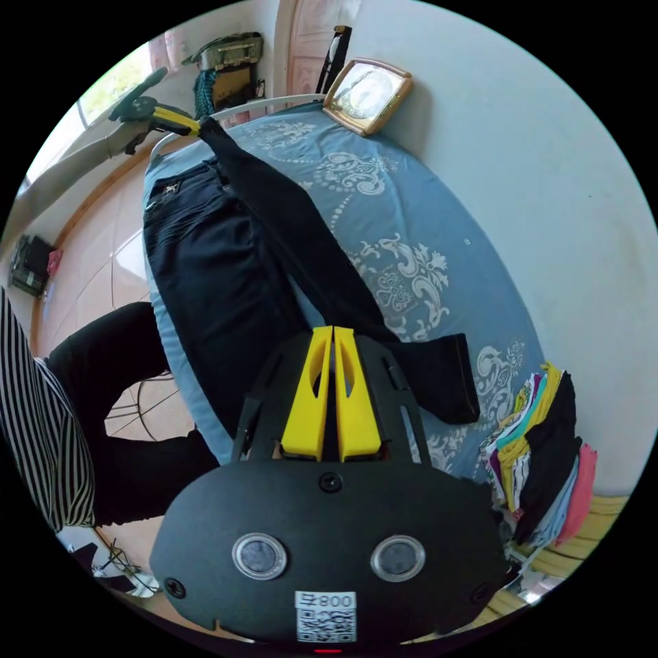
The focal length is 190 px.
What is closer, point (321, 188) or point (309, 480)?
point (309, 480)

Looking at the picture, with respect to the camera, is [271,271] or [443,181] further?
[443,181]

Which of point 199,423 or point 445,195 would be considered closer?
point 199,423

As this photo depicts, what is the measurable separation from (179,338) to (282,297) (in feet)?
0.810

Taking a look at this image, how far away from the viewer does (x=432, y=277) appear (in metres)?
0.454

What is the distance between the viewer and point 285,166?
47.0cm

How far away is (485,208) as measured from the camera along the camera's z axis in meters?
0.462

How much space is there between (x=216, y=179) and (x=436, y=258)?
2.241 ft

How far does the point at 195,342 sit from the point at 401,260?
0.512 metres

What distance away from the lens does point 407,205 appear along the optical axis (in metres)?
0.487

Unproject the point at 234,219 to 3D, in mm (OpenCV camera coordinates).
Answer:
(-243, -289, 396)

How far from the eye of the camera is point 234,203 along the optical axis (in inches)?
15.78

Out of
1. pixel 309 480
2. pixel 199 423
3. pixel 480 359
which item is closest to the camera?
pixel 309 480

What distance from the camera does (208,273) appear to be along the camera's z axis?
37.2 cm

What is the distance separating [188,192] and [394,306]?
68.7 cm

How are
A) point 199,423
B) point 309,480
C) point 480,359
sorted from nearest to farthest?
point 309,480, point 199,423, point 480,359

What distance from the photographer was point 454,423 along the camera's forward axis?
0.394 meters

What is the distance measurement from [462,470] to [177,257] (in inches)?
36.31

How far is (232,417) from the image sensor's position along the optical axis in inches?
13.21

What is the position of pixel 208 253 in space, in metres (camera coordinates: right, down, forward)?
(-0.292, -0.194, 0.377)

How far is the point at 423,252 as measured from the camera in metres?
0.463

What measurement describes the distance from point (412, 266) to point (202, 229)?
0.544 metres

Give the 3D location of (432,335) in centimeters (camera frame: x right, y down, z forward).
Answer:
(23.8, -0.2, 42.8)
